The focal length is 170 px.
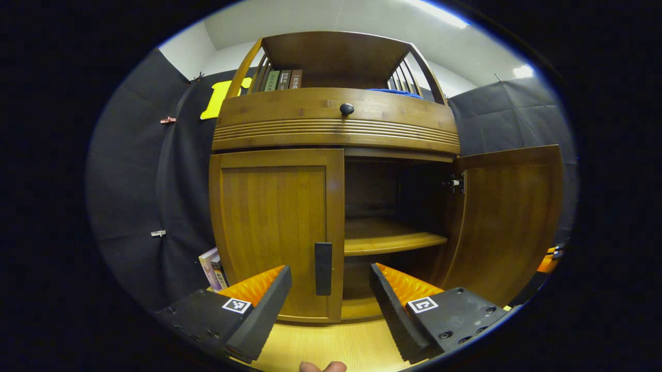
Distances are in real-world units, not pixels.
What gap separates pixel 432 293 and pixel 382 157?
283 millimetres

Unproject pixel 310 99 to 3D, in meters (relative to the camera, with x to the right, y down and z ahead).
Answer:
(-0.039, -0.203, 0.287)

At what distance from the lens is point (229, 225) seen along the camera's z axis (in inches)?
11.45

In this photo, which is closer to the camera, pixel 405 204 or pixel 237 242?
pixel 237 242

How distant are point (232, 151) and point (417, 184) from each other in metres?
0.523

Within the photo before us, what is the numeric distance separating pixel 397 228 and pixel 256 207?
0.374 m

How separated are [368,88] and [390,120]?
58.0 cm

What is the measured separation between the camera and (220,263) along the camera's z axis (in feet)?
1.376

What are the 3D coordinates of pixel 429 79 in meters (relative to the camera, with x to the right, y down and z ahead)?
(0.303, -0.381, 0.327)

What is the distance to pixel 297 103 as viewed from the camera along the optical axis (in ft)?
0.938

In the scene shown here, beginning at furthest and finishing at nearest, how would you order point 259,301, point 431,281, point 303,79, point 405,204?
point 303,79, point 405,204, point 431,281, point 259,301

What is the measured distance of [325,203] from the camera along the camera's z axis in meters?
0.301

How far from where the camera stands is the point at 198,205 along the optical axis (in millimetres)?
662

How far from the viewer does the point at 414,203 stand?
50.7cm

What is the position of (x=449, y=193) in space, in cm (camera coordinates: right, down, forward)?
(27.8, 1.2, 31.4)

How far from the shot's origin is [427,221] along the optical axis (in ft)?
1.328

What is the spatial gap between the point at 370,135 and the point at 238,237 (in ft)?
1.155

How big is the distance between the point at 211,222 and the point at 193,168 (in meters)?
0.338

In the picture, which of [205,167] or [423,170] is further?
[205,167]

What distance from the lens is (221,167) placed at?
11.00 inches

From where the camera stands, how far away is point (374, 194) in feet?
2.187

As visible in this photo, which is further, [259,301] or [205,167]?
[205,167]

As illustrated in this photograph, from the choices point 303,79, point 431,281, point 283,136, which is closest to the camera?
point 283,136
